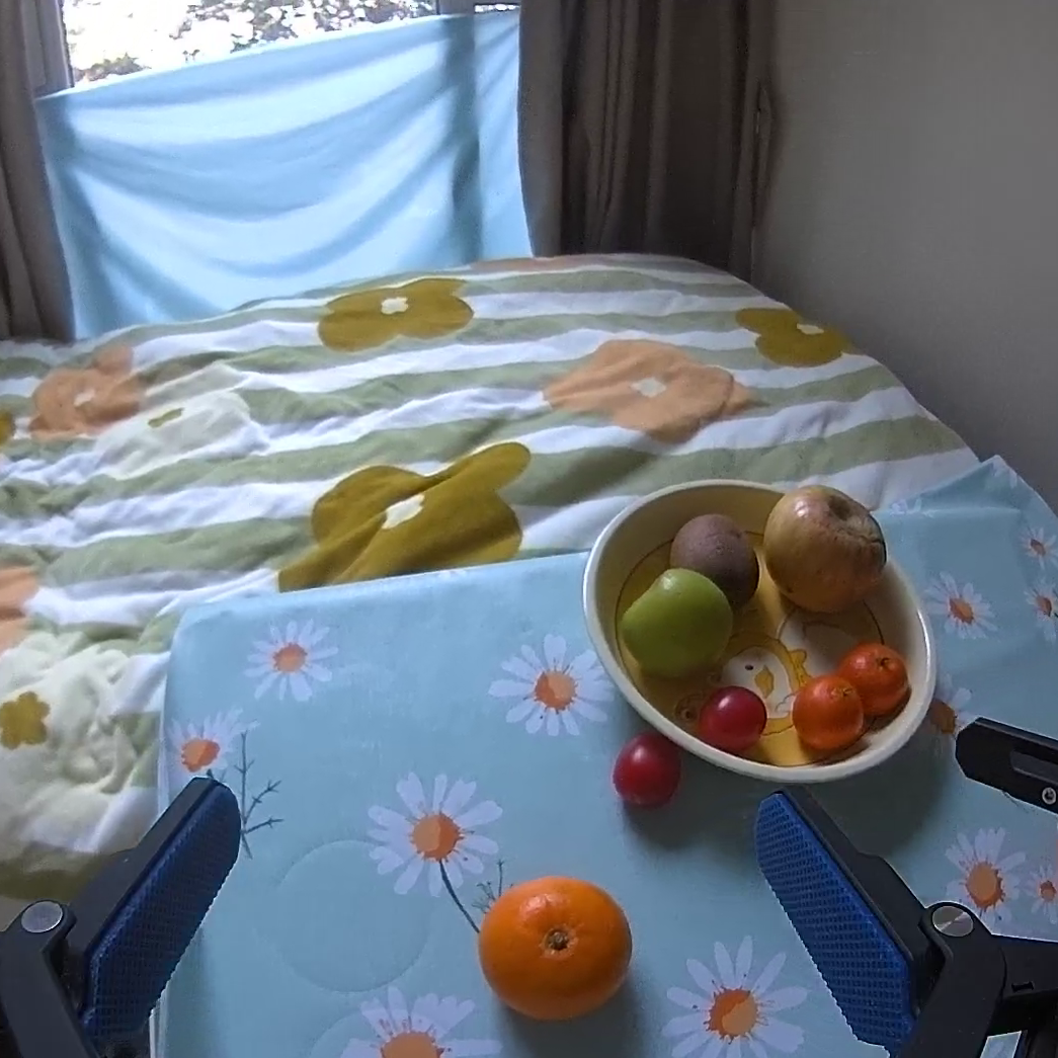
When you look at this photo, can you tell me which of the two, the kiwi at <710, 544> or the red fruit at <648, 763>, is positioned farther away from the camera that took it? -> The kiwi
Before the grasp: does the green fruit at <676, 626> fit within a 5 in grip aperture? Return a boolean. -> True
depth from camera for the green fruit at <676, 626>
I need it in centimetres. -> Approx. 28.3 cm
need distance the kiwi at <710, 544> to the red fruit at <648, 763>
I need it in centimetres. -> Approx. 12.8 cm
